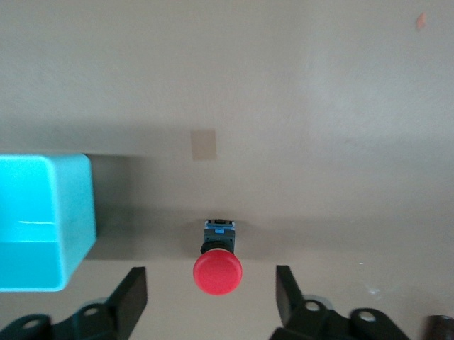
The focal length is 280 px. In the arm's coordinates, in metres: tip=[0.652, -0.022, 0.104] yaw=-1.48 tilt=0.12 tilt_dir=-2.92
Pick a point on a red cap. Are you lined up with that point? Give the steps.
Red cap: at (218, 273)
Spot straight below the gripper: (217, 211)
Gap right in the picture ≈ 0.002 m
Gap up in the picture ≈ -0.023 m
Picture right, in the arm's axes = (cos(yaw), sin(yaw)) = (cos(-1.48), sin(-1.48)) = (0.091, -0.996)
Picture up, in the arm's axes = (-sin(yaw), cos(yaw)) = (0.996, 0.091)
Move = gap right × picture right + gap up × picture up = 0.002 × (0.091, -0.996) + (-0.023) × (0.996, 0.091) = (-0.023, -0.004) m
Target = tip + move = (0.652, -0.022) + (-0.023, -0.004) = (0.629, -0.026) m
Length of the move = √((-0.023)² + (-0.004)²) = 0.023 m
Lined up (within 0.02 m)? 0.023 ≥ 0.02, so no
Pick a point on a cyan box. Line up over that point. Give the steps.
Cyan box: at (42, 224)
Spot straight below the gripper: (217, 211)
Gap right in the picture ≈ -0.177 m
Gap up in the picture ≈ -0.009 m
Picture right, in the arm's axes = (cos(yaw), sin(yaw)) = (cos(-1.48), sin(-1.48)) = (0.091, -0.996)
Picture up, in the arm's axes = (-sin(yaw), cos(yaw)) = (0.996, 0.091)
Move = gap right × picture right + gap up × picture up = -0.177 × (0.091, -0.996) + (-0.009) × (0.996, 0.091) = (-0.025, 0.175) m
Target = tip + move = (0.652, -0.022) + (-0.025, 0.175) = (0.627, 0.153) m
Length of the move = √((-0.025)² + 0.175²) = 0.177 m
Lined up to begin with (within 0.02 m)? 0.177 ≥ 0.02, so no
